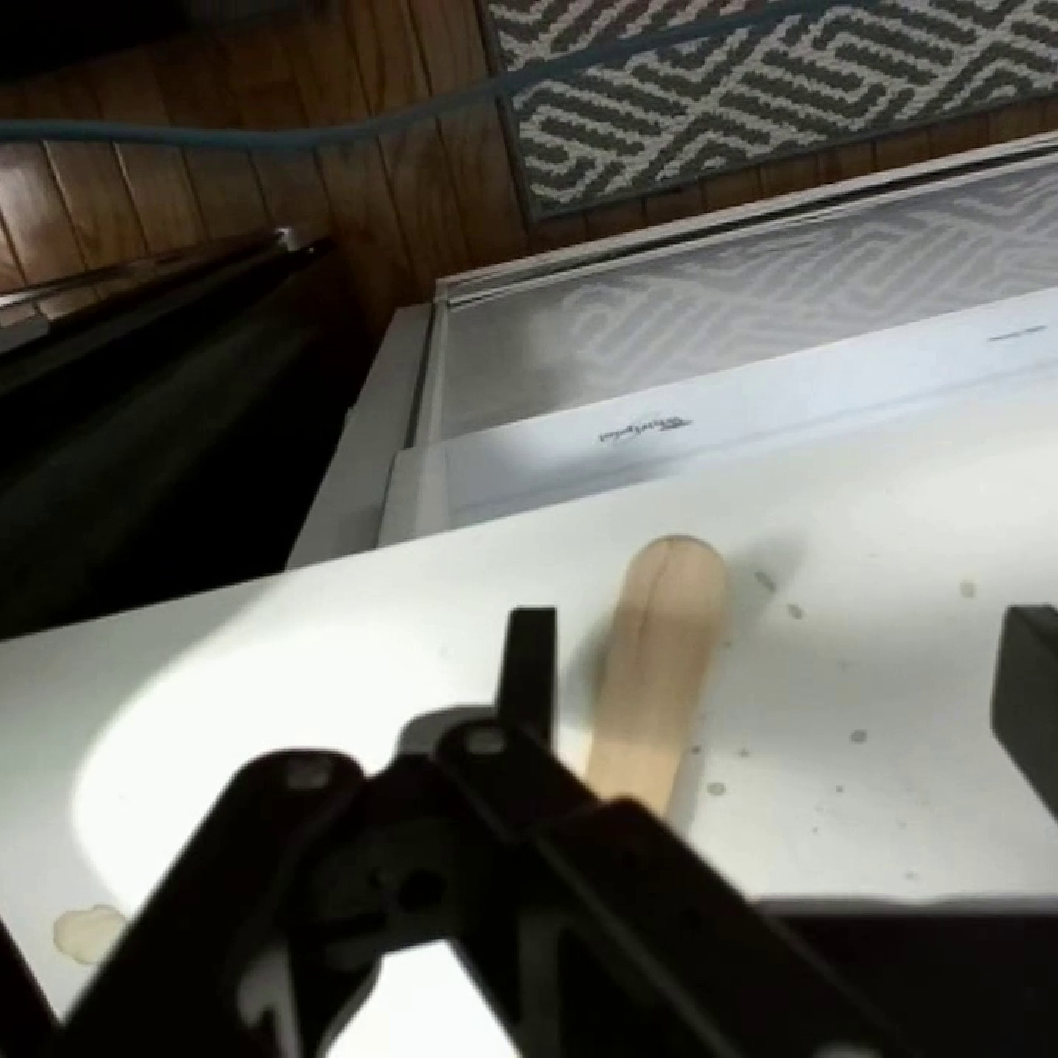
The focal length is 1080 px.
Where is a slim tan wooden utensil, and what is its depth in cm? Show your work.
Position in the image: (672, 604)
Opposite edges: (605, 655), (702, 684)
Apparent size = √((702 - 605)² + (684 - 655)²) = 101 px
Real size ≈ 1.6 cm
Depth = focal length · real size / apparent size = 1080 · 1.6 / 101 = 17.1 cm
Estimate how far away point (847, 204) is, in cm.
82.5
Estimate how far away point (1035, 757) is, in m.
0.152
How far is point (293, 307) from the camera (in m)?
0.712
